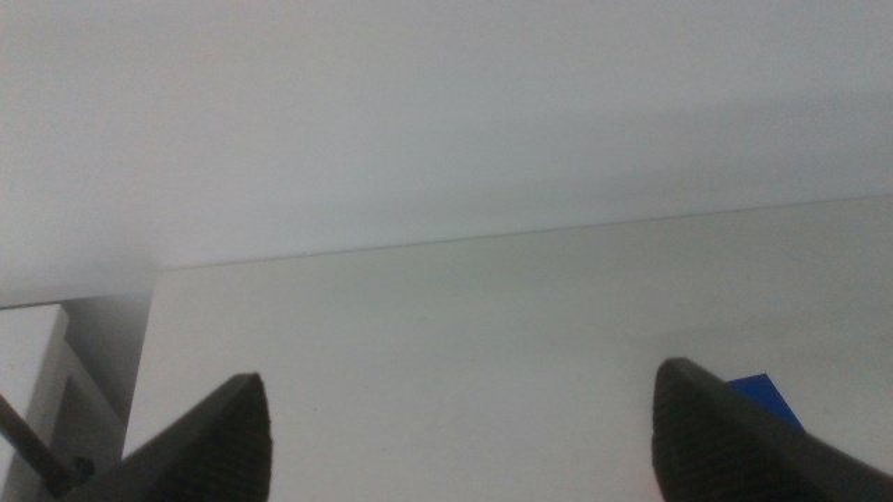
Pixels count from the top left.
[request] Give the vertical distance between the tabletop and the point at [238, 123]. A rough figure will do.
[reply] 0.19 meters
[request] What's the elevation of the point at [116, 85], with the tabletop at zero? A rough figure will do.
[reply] 0.24 meters
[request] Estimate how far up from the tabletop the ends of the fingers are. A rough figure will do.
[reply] 0.44 meters
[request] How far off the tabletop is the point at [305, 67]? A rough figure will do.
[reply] 0.25 meters
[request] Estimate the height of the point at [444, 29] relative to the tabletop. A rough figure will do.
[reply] 0.28 meters
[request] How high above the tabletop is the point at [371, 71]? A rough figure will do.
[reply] 0.24 meters
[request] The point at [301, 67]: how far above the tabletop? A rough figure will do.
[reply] 0.25 meters
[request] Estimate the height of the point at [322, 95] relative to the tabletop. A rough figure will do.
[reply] 0.22 meters
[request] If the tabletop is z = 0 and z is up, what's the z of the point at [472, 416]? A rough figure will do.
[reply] 0.00 meters
